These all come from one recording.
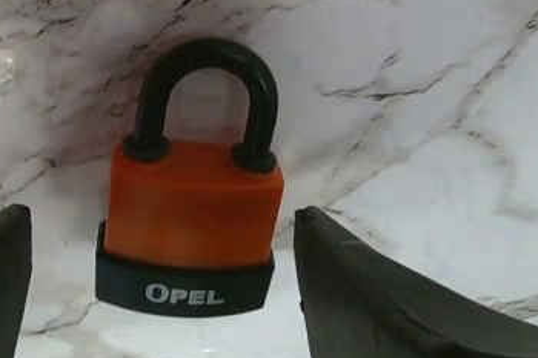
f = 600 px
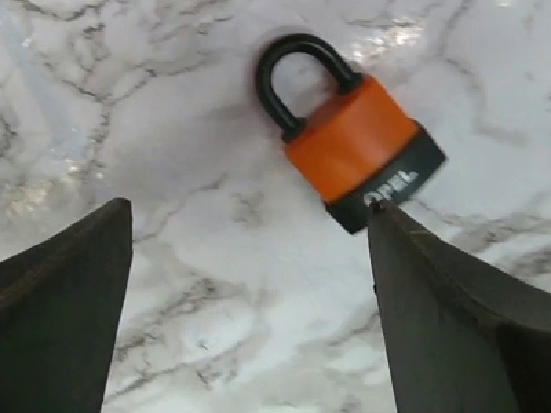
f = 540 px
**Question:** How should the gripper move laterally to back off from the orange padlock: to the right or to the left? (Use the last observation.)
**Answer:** Left.

